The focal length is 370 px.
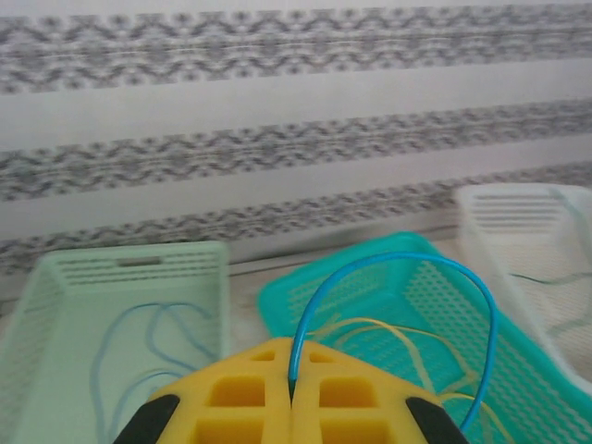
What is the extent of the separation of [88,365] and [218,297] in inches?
7.54

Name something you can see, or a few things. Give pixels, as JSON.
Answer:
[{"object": "blue cable", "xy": [494, 321]}]

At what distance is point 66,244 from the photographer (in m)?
0.517

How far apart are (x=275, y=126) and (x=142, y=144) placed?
0.166 meters

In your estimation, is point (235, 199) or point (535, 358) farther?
point (235, 199)

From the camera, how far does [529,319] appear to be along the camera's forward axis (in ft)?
1.403

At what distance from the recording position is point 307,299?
489 millimetres

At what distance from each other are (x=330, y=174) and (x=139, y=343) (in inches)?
14.34

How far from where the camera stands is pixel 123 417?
431 millimetres

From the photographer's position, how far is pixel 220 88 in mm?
420

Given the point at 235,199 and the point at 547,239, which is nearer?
the point at 235,199

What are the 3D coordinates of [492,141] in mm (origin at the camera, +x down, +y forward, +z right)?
(-136, 591, 332)

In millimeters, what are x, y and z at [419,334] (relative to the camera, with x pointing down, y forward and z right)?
(157, 522, 187)

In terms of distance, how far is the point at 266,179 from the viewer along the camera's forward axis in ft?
1.734

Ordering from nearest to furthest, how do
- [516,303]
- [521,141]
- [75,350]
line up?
[516,303] → [75,350] → [521,141]

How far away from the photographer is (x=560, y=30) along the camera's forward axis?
48.0cm

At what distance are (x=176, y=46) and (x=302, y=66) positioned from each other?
14.2cm

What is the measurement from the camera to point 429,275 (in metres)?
0.511
